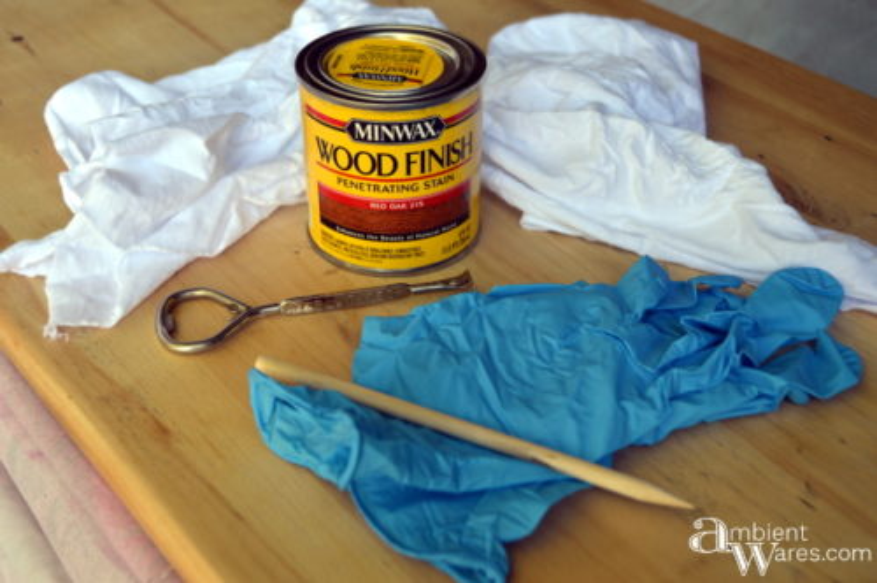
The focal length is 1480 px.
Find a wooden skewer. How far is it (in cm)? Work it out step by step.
Location: (474, 434)
Edge pixels: (256, 360), (691, 508)
Apparent span = sqrt((691 - 256)**2 + (508 - 360)**2) = 459 px
Physical span ~ 15.6 cm
Depth = focal length * physical span / apparent span = 1480 * 15.6 / 459 = 50.3 cm
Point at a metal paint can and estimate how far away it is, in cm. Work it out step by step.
Location: (392, 144)
Edge pixels: (388, 25), (395, 271)
Apparent span = sqrt((395 - 388)**2 + (271 - 25)**2) = 246 px
Physical span ~ 9.5 cm
Depth = focal length * physical span / apparent span = 1480 * 9.5 / 246 = 57.2 cm
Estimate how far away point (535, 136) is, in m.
0.641
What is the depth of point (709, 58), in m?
0.740
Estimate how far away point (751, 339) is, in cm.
55.0
